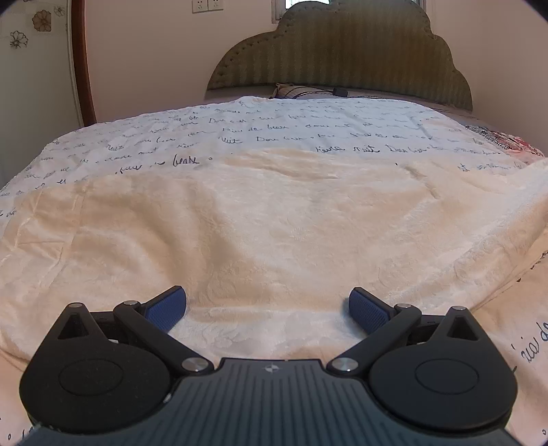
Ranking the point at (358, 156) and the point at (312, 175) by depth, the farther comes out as the point at (358, 156).
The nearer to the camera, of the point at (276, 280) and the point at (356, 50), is the point at (276, 280).
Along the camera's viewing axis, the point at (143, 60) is 103.7 cm out.
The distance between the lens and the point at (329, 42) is 114.2 cm.
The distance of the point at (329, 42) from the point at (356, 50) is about 17.9 cm.
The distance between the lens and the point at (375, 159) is 30.9 cm.
